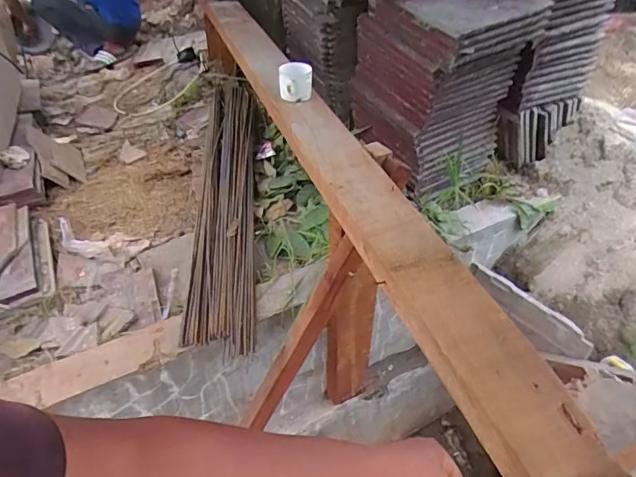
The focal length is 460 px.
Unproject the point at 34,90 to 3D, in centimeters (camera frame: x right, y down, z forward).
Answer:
(-135.1, -70.6, 218.1)

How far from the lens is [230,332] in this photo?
111.4 cm

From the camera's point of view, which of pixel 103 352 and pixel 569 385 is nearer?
pixel 103 352

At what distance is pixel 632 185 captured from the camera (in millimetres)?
1419

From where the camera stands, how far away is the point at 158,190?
1.626 metres

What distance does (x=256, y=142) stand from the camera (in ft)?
6.253

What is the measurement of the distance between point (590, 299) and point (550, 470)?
1.024m

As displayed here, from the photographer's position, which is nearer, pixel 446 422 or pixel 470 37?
pixel 470 37

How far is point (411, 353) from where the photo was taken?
1646mm

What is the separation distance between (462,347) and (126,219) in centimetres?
127.1

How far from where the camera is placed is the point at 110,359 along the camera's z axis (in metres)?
1.052

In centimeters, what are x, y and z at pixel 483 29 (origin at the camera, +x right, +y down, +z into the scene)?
(41.6, -52.4, 114.9)

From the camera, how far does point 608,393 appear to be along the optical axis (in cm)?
115.2

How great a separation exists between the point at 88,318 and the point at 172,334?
0.275m

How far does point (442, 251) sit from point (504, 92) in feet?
3.075

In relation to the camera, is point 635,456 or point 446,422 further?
point 446,422

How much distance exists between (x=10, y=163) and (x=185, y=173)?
0.577 meters

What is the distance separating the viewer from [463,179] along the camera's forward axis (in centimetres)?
150.9

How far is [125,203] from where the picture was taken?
62.34 inches

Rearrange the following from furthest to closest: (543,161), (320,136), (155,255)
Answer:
(543,161) → (155,255) → (320,136)

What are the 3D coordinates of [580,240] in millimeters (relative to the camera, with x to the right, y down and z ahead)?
(820, 5, 1430)

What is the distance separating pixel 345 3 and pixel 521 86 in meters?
0.609

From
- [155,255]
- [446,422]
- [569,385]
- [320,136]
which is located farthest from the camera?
[446,422]
